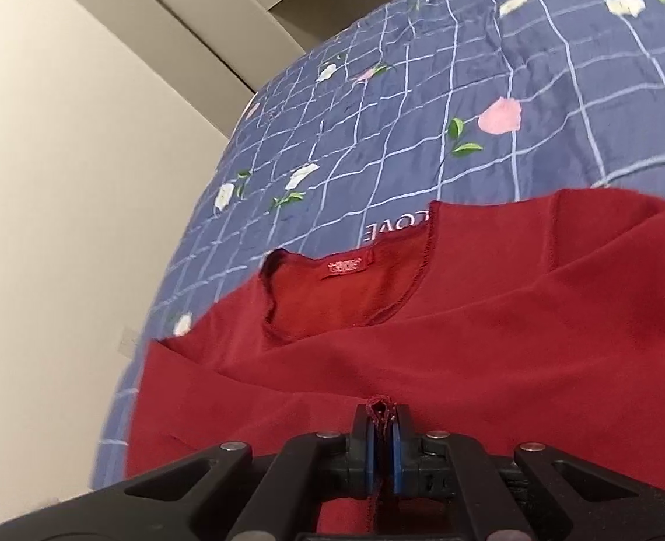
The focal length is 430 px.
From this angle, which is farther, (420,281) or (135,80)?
(135,80)

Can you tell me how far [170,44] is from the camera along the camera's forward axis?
143.1cm

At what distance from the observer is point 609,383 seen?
14.8 cm

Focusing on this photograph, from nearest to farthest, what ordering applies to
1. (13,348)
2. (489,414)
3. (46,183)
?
(489,414) < (13,348) < (46,183)

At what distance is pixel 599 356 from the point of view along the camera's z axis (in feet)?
0.53

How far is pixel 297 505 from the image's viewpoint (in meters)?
0.07

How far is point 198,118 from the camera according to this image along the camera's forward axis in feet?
5.54

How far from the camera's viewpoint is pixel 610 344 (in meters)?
0.16

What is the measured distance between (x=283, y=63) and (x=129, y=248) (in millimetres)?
830

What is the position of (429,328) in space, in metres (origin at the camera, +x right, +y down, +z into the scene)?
(0.056, 0.033, 0.248)

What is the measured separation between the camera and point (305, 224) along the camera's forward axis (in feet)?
1.43

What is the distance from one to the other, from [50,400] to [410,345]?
1.22 m

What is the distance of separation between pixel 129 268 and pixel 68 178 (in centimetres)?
37.4

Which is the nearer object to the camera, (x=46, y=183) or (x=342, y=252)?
(x=342, y=252)

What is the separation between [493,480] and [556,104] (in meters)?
0.31

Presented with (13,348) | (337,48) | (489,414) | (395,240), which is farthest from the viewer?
(13,348)

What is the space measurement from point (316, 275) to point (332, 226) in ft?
0.19

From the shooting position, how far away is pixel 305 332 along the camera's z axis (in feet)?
1.07

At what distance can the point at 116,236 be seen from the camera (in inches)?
52.17

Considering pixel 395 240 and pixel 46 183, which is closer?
pixel 395 240

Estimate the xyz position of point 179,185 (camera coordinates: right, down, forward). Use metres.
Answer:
(-0.581, -0.326, 1.560)

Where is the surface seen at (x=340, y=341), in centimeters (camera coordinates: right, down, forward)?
(0.5, 4.5, 27.5)

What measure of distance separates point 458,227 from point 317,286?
126 millimetres
